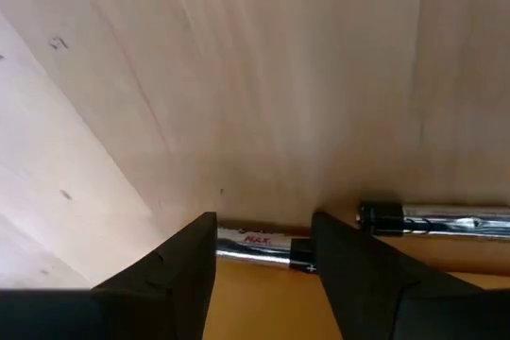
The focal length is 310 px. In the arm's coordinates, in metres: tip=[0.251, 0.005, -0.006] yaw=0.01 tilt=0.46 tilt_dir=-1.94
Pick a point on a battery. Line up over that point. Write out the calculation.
Battery: pixel (491, 223)
Spot straight below the gripper: (273, 214)
Gap right in the picture ≈ 0.064 m
Gap up in the picture ≈ 0.017 m, ignoring height (the point only appears below the landing spot because of the viewpoint)
Picture right, in the arm's axes = (cos(yaw), sin(yaw)) = (cos(0.01), sin(0.01)) = (1.000, 0.010)
Picture up, in the arm's axes = (-sin(yaw), cos(yaw)) = (-0.010, 1.000)
Move = gap right × picture right + gap up × picture up = 0.064 × (1.000, 0.010) + 0.017 × (-0.010, 1.000) = (0.064, 0.018) m
Target = tip + move = (0.251, 0.005) + (0.064, 0.018) = (0.315, 0.023) m
Length of the move = √(0.064² + 0.018²) = 0.066 m
Lined up before the move (within 0.02 m)? 0.066 ≥ 0.02, so no
